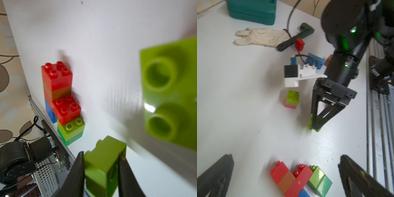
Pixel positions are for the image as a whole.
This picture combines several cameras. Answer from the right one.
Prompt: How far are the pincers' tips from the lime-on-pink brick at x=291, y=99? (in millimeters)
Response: Approx. 191 millimeters

